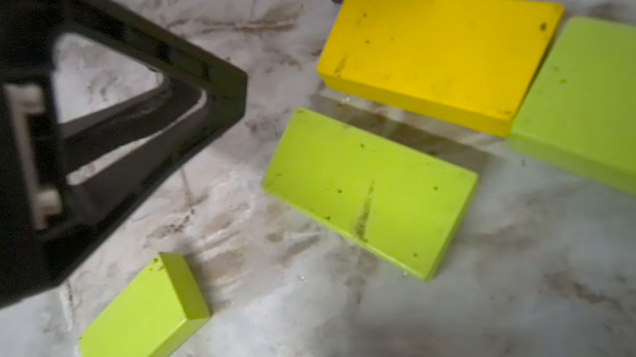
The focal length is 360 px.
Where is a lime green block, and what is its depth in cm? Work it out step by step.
Pixel: (387, 195)
Endpoints: (279, 144), (455, 229)
Size in the image = √((455 − 279)² + (229 − 144)²) = 195 px
Actual size ≈ 5.9 cm
Distance from the camera = focal length × actual size ÷ size in the image = 360 × 5.9 ÷ 195 = 10.9 cm
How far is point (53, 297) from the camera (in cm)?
20.1
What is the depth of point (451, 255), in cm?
10.6
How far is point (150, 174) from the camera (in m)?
0.10
